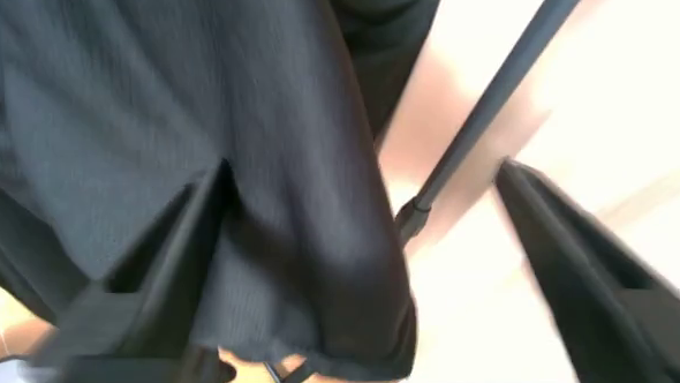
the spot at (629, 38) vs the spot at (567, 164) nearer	The spot at (629, 38).
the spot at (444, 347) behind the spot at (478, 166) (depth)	32.8 centimetres.
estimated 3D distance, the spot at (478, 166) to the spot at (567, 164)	11.6 centimetres.
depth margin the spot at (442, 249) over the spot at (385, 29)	21.1 centimetres.
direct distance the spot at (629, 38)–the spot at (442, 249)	43.2 centimetres.
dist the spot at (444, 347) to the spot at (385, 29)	73.6 centimetres.
